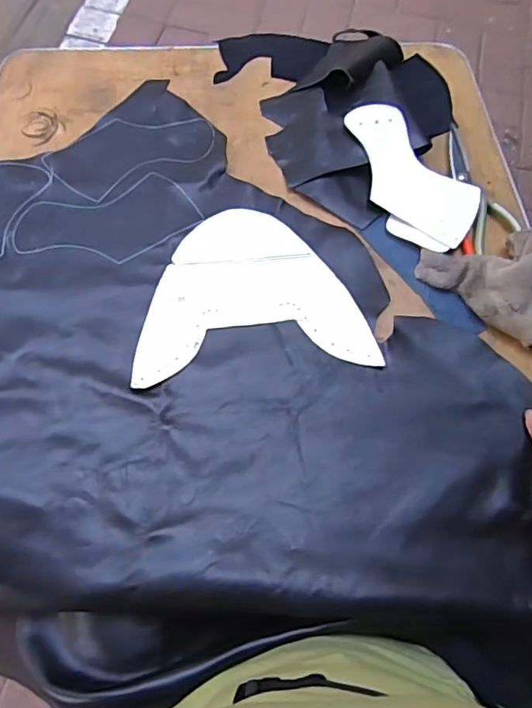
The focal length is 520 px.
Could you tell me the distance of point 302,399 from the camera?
18.85 inches

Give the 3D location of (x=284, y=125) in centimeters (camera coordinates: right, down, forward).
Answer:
(2.1, -27.7, 61.9)

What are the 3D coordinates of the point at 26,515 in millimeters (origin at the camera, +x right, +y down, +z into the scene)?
(-196, 132, 413)

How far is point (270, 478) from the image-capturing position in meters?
0.441

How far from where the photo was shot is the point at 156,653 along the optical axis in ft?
1.428

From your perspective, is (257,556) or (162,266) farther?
(162,266)

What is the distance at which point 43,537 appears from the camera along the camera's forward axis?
1.343 ft

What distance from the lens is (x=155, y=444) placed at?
44.7 centimetres

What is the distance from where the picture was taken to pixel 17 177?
55.6 cm

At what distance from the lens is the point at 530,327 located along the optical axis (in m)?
0.496

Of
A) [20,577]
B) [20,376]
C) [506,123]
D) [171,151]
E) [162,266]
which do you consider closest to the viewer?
[20,577]

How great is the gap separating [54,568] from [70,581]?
17mm

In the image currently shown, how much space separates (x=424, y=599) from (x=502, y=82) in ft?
5.099

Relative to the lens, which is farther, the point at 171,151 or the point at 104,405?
the point at 171,151

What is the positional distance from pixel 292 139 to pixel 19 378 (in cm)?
40.1

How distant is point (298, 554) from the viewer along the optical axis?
41.8cm

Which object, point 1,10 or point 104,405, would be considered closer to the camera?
point 104,405

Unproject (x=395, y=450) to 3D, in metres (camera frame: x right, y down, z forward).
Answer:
(0.115, 0.086, 0.466)

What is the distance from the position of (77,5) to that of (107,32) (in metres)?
0.143

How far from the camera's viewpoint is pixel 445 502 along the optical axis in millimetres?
451

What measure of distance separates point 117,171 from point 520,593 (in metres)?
0.560

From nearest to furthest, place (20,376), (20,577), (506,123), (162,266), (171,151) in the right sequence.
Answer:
(20,577), (20,376), (162,266), (171,151), (506,123)

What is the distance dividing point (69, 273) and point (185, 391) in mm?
177
